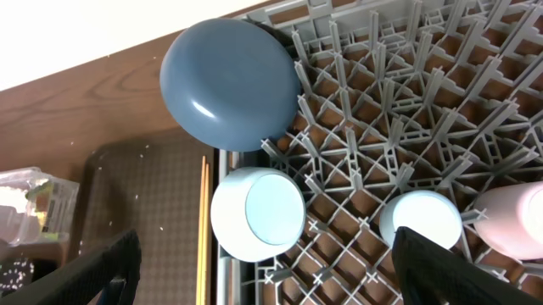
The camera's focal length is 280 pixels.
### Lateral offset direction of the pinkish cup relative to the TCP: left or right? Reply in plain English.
To bring the tool in line with the pinkish cup, nudge it right.

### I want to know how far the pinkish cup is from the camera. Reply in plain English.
The depth at the pinkish cup is 9.7 inches.

